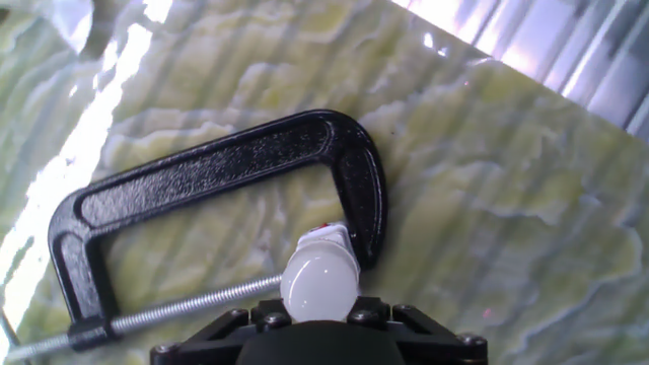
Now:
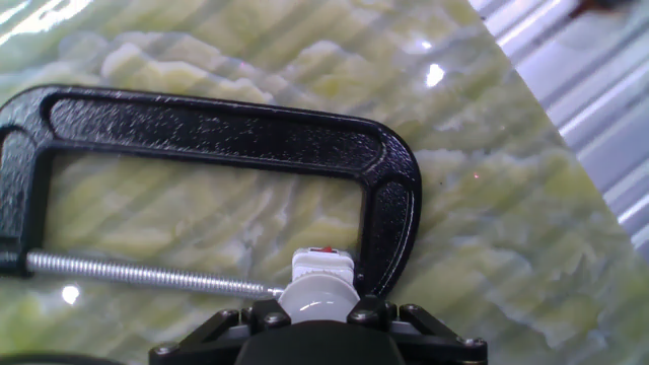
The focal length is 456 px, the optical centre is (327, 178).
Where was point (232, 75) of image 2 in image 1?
[196, 123]
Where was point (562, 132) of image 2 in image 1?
[478, 45]
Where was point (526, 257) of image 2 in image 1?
[492, 160]
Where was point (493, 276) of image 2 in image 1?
[471, 188]
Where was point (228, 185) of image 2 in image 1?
[230, 208]
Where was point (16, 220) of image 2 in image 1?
[93, 300]
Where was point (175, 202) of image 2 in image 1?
[198, 238]
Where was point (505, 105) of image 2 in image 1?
[417, 46]
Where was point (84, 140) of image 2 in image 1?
[111, 221]
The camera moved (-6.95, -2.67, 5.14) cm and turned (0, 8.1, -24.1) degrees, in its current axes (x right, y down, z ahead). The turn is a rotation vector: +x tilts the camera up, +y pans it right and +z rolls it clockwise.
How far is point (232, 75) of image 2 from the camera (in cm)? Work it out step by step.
Same point in image 1: (196, 123)
Lens distortion: small
Corrected for the turn = (196, 123) rotated by (0, -8.1, 24.1) degrees = (161, 56)
Parallax in x = 161 − 232 = -71 px
Pixels from centre = 161 − 327 = -166 px
Depth = (focal length × move right − pixels from centre × move ahead) / parallax = (456 × (-6.95) − (-166) × 5.14) / (-71) = (-3169.2 − (-853.24)) / (-71) = -2315.96 / (-71) = 32.6 cm
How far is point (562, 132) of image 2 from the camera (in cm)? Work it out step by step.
Same point in image 1: (478, 45)
Lens distortion: small
Corrected for the turn = (478, 45) rotated by (0, -8.1, 24.1) degrees = (450, 108)
Parallax in x = 450 − 562 = -112 px
Pixels from centre = 450 − 327 = 123 px
Depth = (focal length × move right − pixels from centre × move ahead) / parallax = (456 × (-6.95) − 123 × 5.14) / (-112) = (-3169.2 − 632.22) / (-112) = -3801.42 / (-112) = 33.9 cm
